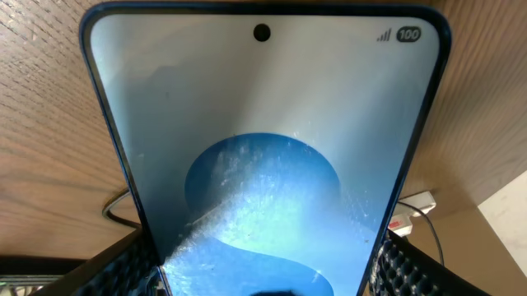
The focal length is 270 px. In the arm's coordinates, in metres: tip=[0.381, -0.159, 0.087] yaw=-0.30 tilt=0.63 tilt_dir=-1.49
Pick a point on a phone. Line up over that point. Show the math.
Phone: pixel (266, 98)
Spot straight below the gripper: (262, 242)
Error right in the picture: about 0.007 m
Error up in the picture: about 0.050 m
Picture right, in the arm's axes = (cos(yaw), sin(yaw)) = (cos(-0.30), sin(-0.30)) = (0.955, -0.296)
Picture up, in the arm's axes = (-sin(yaw), cos(yaw)) = (0.296, 0.955)
Move = error right * picture right + error up * picture up = 0.007 * (0.955, -0.296) + 0.050 * (0.296, 0.955) = (0.021, 0.046) m
Goal = tip + move = (0.381, -0.159) + (0.021, 0.046) = (0.402, -0.113) m
Length of the move = sqrt(0.021^2 + 0.046^2) = 0.051 m
Lined up to begin with (within 0.02 m)? 0.051 >= 0.02, so no
